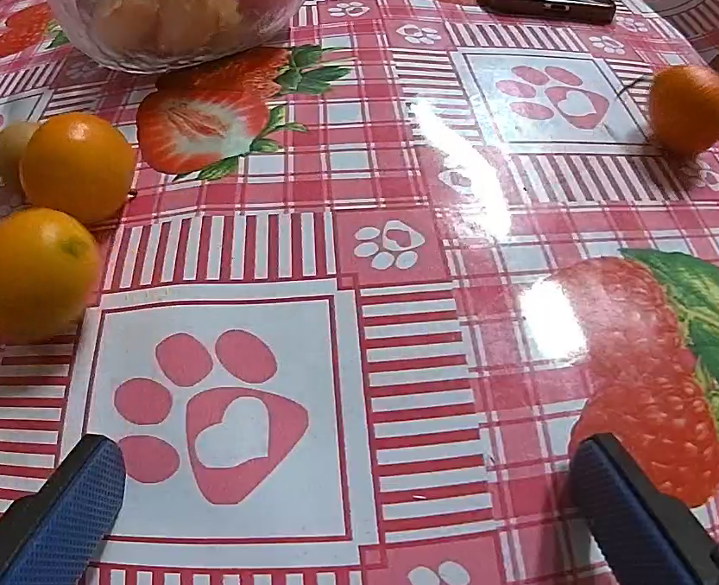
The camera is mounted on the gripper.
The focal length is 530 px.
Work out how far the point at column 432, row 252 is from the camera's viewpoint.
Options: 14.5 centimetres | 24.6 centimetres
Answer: 14.5 centimetres
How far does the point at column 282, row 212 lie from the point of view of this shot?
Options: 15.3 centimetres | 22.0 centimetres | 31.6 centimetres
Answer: 15.3 centimetres
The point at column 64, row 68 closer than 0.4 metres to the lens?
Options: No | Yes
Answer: Yes
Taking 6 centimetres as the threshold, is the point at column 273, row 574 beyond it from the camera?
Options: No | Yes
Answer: Yes
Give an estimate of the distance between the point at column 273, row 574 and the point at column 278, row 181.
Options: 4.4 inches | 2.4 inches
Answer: 4.4 inches
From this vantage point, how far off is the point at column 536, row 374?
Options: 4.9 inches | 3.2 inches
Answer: 4.9 inches
